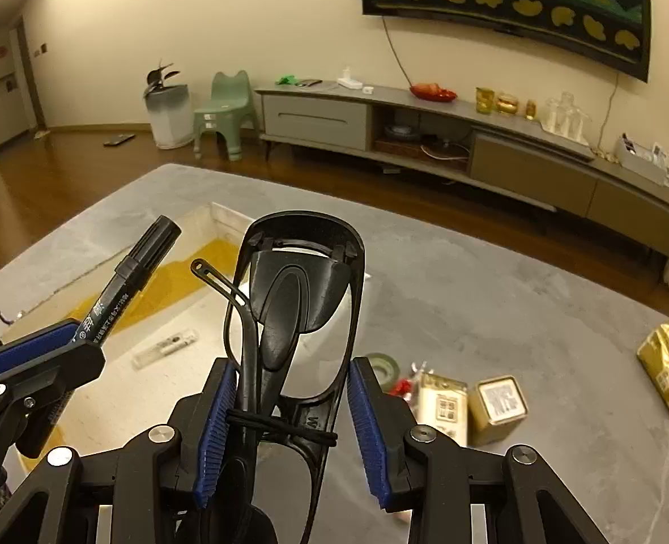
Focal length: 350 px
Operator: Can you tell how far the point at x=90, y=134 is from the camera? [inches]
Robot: Approximately 111.0 inches
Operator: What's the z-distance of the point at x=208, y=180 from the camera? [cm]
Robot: Approximately 70.4 centimetres
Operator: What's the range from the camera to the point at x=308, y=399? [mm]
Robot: Approximately 103 millimetres
